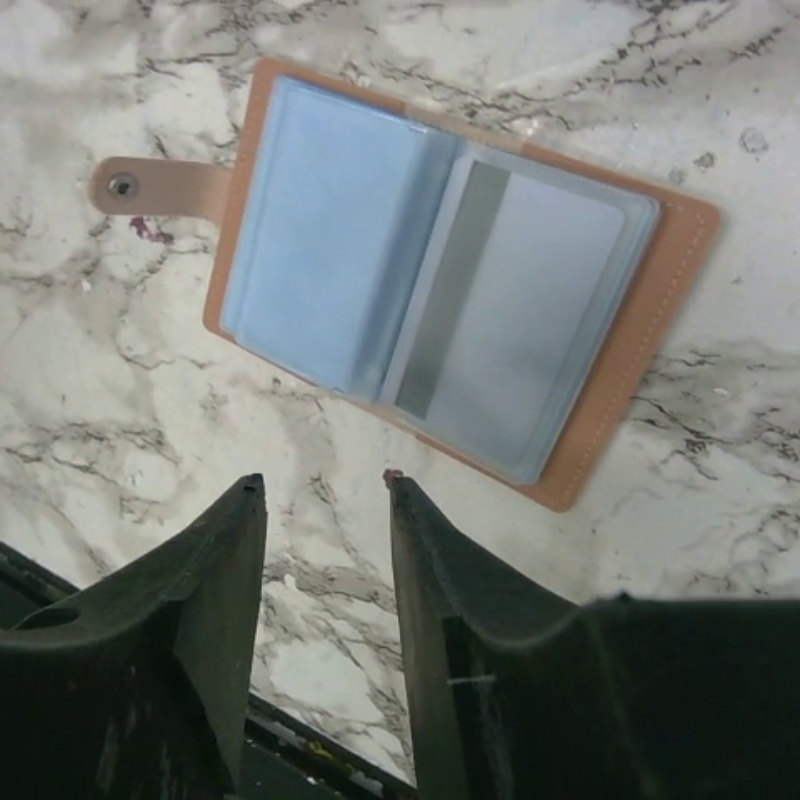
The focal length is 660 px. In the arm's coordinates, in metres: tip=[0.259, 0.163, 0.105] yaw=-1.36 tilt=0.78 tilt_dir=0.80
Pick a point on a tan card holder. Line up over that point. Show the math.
Tan card holder: at (125, 184)
Where the gripper would land: (453, 410)
Error right in the picture ~ -0.116 m
Error up in the picture ~ 0.077 m
Picture right, in the arm's axes = (cos(yaw), sin(yaw)) = (cos(-1.36), sin(-1.36)) = (0.209, -0.978)
Picture up, in the arm's axes = (-sin(yaw), cos(yaw)) = (0.978, 0.209)
Move = error right * picture right + error up * picture up = -0.116 * (0.209, -0.978) + 0.077 * (0.978, 0.209) = (0.051, 0.130) m
Target = tip + move = (0.259, 0.163) + (0.051, 0.130) = (0.310, 0.293) m
Distance to move = sqrt(0.051**2 + 0.130**2) = 0.140 m
Lined up to begin with (within 0.02 m)? 0.140 >= 0.02, so no
